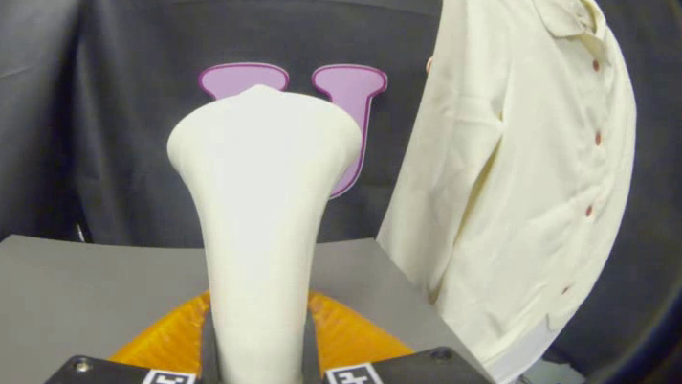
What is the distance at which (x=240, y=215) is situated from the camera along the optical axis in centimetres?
11.2

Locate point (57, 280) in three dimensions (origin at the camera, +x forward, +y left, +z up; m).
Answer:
(0.229, 0.299, -0.127)

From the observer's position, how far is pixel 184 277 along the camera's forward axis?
0.295m

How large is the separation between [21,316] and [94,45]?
46.8 centimetres

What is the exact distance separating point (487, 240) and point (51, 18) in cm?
63.8

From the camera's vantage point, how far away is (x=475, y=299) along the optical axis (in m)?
0.276

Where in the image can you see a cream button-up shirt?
(522, 161)

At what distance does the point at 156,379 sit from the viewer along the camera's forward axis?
5.9 cm

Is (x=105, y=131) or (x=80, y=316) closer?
(x=80, y=316)

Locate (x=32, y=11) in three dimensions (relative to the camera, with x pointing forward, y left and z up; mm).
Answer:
(206, 430, 301)

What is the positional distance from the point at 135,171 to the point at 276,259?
0.507 metres

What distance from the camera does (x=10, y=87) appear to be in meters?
0.226

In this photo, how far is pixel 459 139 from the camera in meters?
0.242

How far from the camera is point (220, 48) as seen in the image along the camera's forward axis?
441 mm

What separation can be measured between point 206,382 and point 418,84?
0.600 meters

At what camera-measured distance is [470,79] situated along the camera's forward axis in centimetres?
22.3

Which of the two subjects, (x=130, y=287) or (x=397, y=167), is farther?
(x=397, y=167)

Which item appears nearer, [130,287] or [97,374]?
[97,374]

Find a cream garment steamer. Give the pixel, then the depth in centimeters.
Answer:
(259,227), 11.3 centimeters
